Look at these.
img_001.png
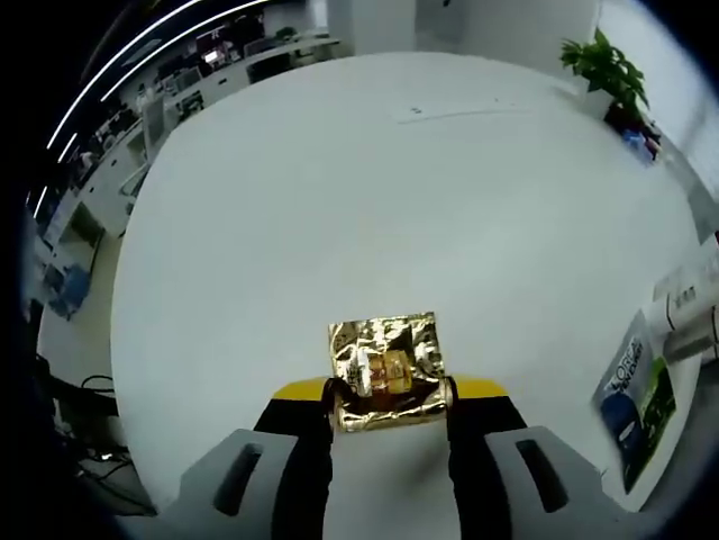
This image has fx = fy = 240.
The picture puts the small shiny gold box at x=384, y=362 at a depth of 126 mm.
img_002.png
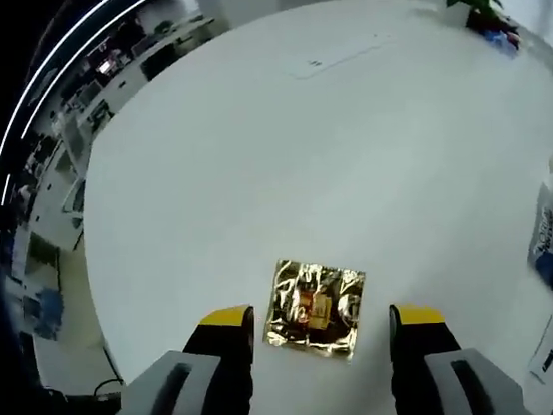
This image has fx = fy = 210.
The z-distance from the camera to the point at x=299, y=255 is 151 mm.
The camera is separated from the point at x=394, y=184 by 153 mm.
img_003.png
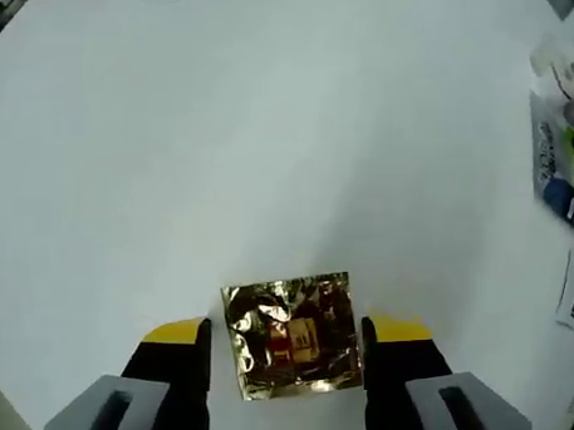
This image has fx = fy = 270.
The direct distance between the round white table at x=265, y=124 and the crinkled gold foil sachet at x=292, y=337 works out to 111 mm.
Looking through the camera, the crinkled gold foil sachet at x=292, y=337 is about 119 mm away.
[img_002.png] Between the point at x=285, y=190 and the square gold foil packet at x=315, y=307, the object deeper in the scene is the point at x=285, y=190.
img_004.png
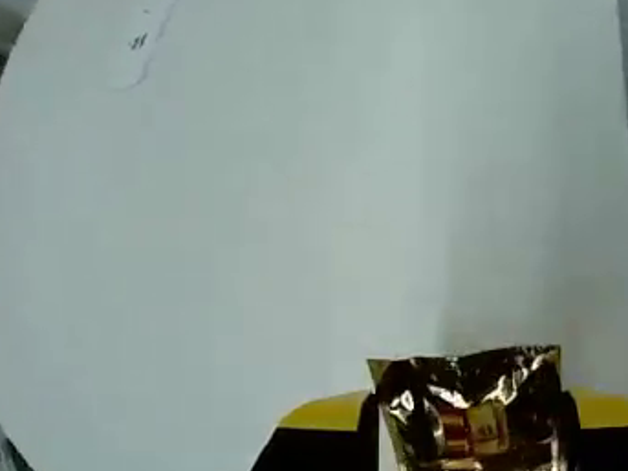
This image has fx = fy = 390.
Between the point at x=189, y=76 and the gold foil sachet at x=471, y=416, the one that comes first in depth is the gold foil sachet at x=471, y=416.
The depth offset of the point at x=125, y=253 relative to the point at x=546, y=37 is 100 mm.
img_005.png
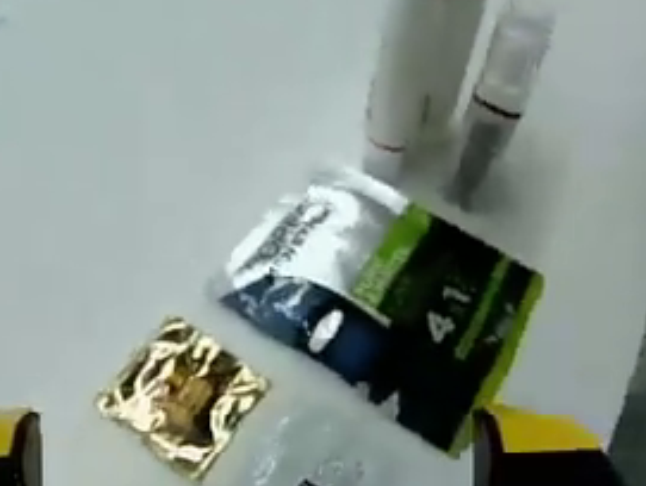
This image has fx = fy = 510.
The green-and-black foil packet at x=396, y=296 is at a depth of 266 mm.
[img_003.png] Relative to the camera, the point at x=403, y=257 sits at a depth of 128 mm.
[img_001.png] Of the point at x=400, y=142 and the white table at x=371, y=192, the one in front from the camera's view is the white table at x=371, y=192.
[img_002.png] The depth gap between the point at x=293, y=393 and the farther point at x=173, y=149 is 153 mm.
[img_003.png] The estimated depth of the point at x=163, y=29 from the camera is 153 mm.
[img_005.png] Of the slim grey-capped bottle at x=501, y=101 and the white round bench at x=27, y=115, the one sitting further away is the white round bench.
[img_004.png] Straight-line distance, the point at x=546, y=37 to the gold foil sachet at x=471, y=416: 184 mm.
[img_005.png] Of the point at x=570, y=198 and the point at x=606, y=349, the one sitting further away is the point at x=570, y=198.
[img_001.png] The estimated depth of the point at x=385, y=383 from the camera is 121 mm.
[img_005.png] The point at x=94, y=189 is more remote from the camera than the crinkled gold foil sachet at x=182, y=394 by 59 mm.
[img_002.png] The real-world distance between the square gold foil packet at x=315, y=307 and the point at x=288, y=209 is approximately 79 mm.
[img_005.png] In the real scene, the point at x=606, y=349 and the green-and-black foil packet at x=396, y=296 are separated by 136 mm, point to point.
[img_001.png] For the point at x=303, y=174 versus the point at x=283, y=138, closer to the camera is the point at x=303, y=174.
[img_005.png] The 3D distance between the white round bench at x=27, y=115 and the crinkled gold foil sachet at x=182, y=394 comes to 241 mm.
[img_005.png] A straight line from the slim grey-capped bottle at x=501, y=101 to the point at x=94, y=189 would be 240 mm long.
